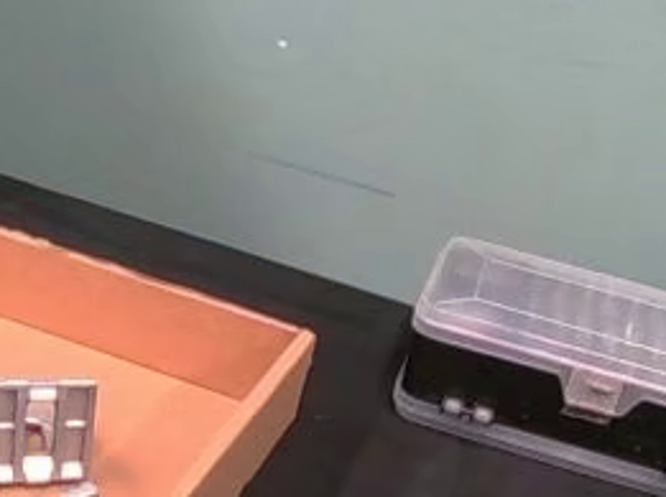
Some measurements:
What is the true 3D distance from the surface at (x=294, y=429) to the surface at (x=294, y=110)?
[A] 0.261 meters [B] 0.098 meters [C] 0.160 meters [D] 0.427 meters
D
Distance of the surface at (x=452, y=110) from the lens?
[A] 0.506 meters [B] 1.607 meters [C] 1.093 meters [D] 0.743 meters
D
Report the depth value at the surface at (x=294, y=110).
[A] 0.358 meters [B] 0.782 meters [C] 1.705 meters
B
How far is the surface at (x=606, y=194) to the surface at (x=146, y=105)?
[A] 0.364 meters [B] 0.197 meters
A
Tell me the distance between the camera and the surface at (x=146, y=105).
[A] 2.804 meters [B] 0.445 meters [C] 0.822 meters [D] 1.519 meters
C
